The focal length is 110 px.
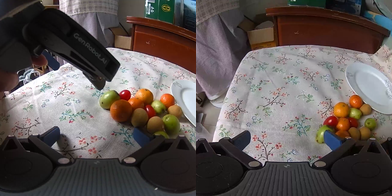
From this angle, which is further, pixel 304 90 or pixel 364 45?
pixel 364 45

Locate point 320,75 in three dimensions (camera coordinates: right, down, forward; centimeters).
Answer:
(7.2, -6.0, 29.6)

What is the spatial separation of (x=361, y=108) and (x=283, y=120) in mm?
172

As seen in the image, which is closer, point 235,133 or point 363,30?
point 235,133

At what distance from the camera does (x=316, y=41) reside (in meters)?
0.369

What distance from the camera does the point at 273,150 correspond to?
173 mm

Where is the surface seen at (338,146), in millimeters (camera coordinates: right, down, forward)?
(45, 47, 99)

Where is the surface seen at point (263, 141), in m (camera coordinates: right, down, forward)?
(-0.053, 0.077, 0.183)

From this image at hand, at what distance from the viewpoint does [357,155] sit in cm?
6.2

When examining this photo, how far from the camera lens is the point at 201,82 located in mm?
404

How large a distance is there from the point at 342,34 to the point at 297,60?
8.14 inches

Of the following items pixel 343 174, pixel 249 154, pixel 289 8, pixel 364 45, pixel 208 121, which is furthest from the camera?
pixel 208 121

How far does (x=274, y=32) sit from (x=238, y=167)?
399 mm

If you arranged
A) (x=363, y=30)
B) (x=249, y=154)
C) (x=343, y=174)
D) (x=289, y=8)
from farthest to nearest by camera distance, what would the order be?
1. (x=363, y=30)
2. (x=289, y=8)
3. (x=249, y=154)
4. (x=343, y=174)

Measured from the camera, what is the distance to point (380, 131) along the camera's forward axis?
0.192 metres

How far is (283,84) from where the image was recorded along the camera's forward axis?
10.85 inches

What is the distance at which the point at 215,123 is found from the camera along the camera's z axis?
539mm

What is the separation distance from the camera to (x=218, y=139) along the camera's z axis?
17.3cm

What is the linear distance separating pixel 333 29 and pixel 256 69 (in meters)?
0.296

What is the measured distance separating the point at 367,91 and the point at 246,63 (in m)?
0.375

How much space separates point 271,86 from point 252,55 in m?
0.176

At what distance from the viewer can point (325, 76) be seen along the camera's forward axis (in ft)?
0.961

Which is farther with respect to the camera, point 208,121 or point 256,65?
point 208,121
